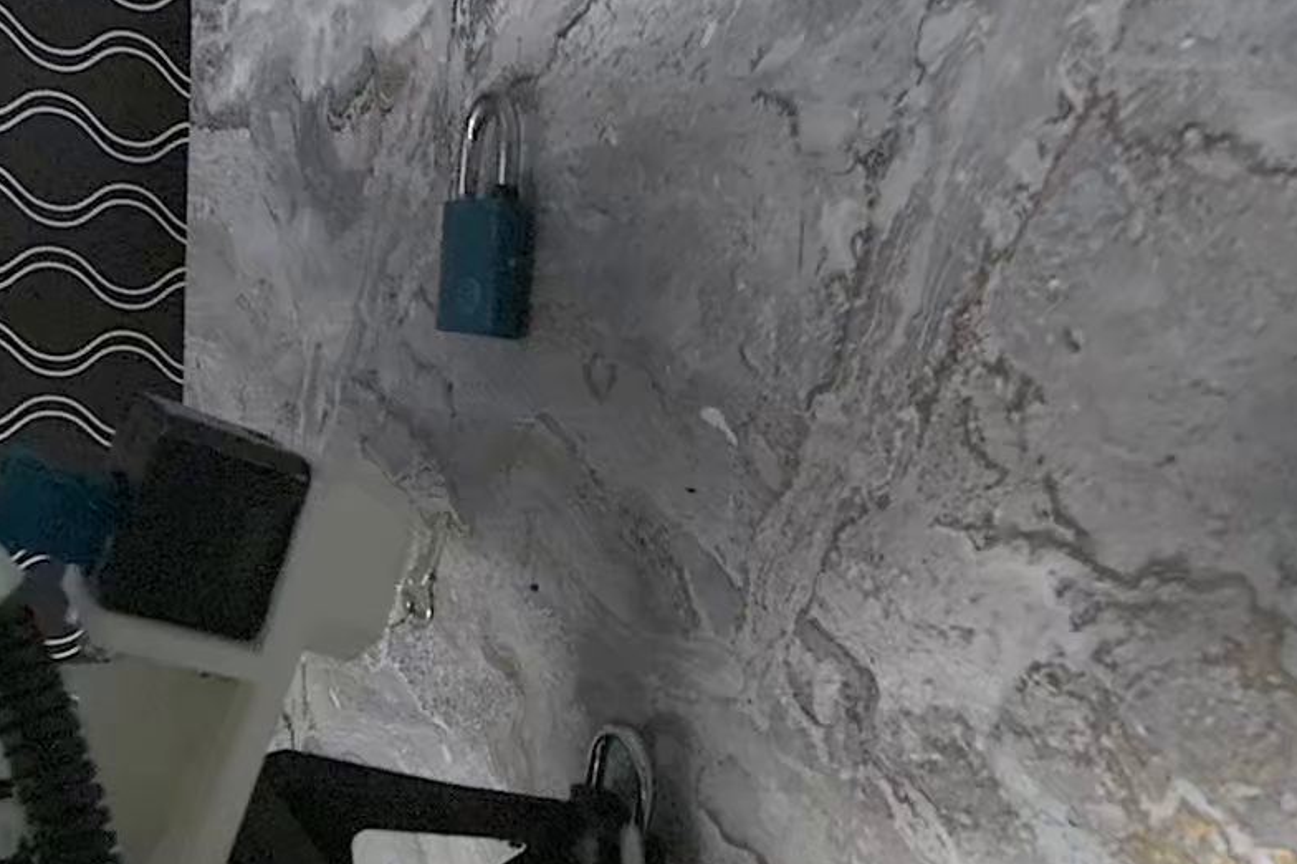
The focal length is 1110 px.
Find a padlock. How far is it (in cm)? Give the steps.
Pixel: (480, 220)
Edges: (481, 335), (493, 91)
Span in pixels = sqrt((493 - 481)^2 + (335 - 91)^2) = 244 px
Physical span: about 7.0 cm
Distance from the camera = focal length * physical span / span in pixels = 1110 * 7.0 / 244 = 31.8 cm
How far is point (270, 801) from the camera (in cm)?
23.1
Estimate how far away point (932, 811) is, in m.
0.192
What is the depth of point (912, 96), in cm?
19.3
